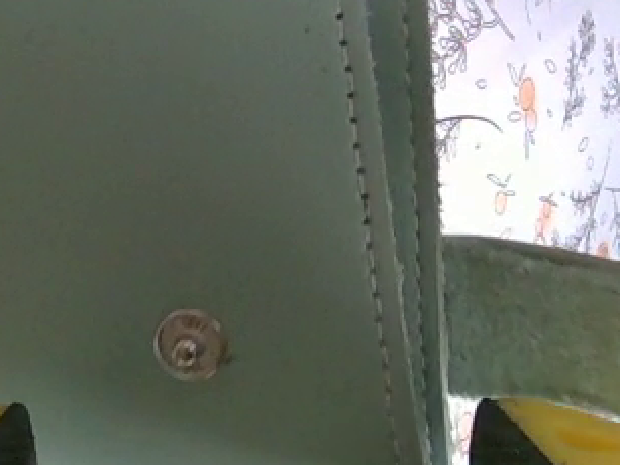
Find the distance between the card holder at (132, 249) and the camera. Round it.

10 centimeters

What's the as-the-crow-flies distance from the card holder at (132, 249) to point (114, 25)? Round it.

3 centimeters

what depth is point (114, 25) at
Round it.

9 centimeters

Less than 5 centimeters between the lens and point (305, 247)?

No

